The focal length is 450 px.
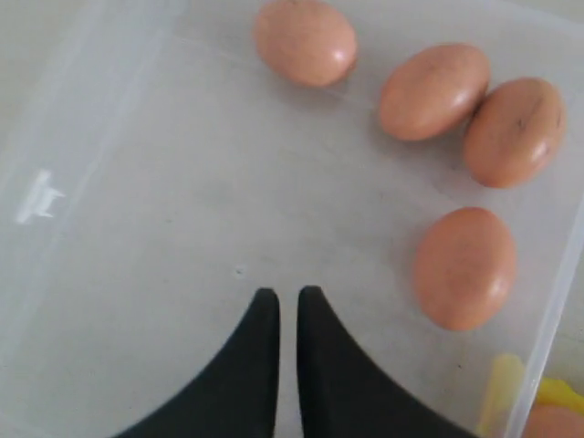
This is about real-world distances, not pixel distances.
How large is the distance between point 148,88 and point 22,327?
149mm

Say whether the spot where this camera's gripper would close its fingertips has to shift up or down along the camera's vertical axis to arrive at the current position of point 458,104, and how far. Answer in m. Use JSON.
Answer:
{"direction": "up", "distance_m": 0.075}

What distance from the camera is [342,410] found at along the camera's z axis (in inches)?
2.66

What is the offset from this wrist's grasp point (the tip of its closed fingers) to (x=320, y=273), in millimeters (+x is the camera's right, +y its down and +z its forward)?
(16, 7, 118)

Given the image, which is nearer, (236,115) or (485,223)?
(485,223)

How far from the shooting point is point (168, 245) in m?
0.247

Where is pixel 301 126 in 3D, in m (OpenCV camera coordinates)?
(0.006, -0.042, 0.253)

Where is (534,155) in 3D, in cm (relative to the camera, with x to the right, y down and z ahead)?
(10.6, -2.0, 19.7)

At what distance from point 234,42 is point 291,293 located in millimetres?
148

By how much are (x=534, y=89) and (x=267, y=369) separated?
18.1 centimetres

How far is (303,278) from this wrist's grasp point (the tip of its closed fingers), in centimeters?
11.9

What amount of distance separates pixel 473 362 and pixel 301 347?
0.155 m

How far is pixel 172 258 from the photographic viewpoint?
246mm

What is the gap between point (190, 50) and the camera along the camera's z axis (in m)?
0.266

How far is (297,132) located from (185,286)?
0.342ft

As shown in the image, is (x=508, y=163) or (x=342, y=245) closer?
(x=508, y=163)

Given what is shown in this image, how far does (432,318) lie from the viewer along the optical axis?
0.658 feet

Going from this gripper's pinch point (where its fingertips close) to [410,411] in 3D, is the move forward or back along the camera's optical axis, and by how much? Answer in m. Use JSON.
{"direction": "back", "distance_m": 0.053}

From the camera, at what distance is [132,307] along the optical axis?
0.243 m

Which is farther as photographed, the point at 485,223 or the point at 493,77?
the point at 493,77

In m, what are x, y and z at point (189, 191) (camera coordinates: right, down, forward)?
(-0.057, -0.005, 0.251)

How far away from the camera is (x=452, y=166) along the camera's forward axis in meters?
0.243

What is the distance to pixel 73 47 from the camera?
270 millimetres

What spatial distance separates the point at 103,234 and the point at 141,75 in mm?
95

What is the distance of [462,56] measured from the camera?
0.204 meters
